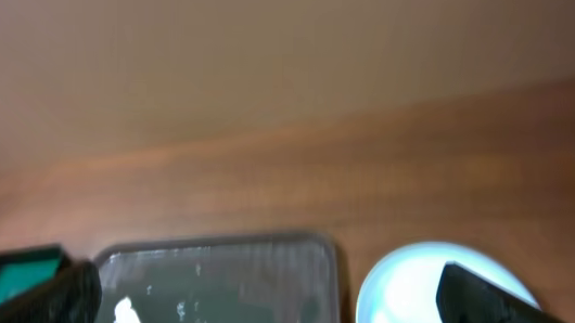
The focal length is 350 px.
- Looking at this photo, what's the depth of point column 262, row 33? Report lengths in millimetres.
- I'd say 532mm.
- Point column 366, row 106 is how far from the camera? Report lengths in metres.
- It's roughly 0.646m from the lens.
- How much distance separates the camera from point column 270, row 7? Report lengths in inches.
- 19.7in.
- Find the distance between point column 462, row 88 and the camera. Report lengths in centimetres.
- That's 61.4cm.
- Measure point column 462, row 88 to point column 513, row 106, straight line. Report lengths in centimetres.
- The distance is about 8.2cm.
